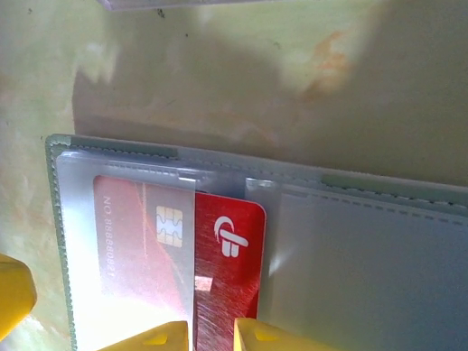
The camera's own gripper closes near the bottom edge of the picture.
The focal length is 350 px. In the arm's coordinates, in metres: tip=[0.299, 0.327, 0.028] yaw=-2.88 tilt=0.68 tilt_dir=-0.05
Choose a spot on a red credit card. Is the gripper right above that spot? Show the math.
Red credit card: at (225, 244)
Going straight down, the gripper lands at: (230, 320)
Offset right in the image ≈ -0.001 m
Offset up in the image ≈ 0.023 m
Image right, in the arm's axes = (cos(yaw), sin(yaw)) = (cos(-2.88), sin(-2.88)) = (-0.966, -0.259)
Image up, in the arm's axes = (-sin(yaw), cos(yaw)) = (0.259, -0.966)
Move = offset right × image right + offset up × image up = -0.001 × (-0.966, -0.259) + 0.023 × (0.259, -0.966) = (0.007, -0.022) m
Goal = tip + move = (0.299, 0.327) + (0.007, -0.022) = (0.306, 0.305) m
Distance to move = √(0.007² + (-0.022)²) = 0.023 m
Lined up (within 0.02 m)? 0.023 ≥ 0.02, so no
